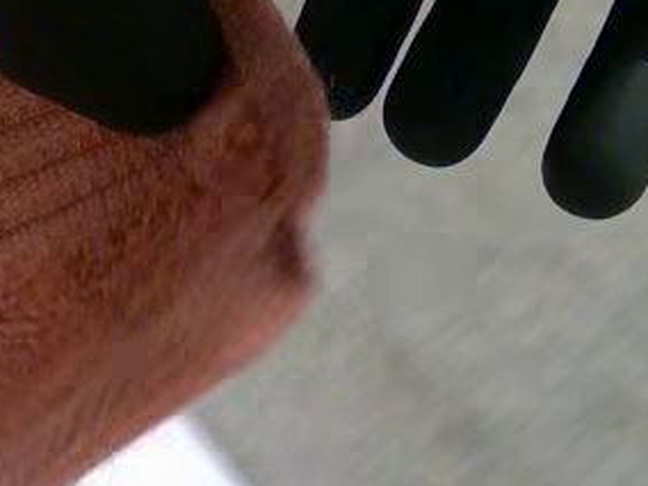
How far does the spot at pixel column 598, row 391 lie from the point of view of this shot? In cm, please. About 62.8 centimetres
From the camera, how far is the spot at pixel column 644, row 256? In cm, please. About 61.2 centimetres
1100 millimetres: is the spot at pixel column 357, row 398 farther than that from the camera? No
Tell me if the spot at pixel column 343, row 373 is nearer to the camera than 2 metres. Yes
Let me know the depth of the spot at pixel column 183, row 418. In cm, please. About 69.7 centimetres
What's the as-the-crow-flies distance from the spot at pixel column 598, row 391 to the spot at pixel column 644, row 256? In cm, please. About 9.8 centimetres
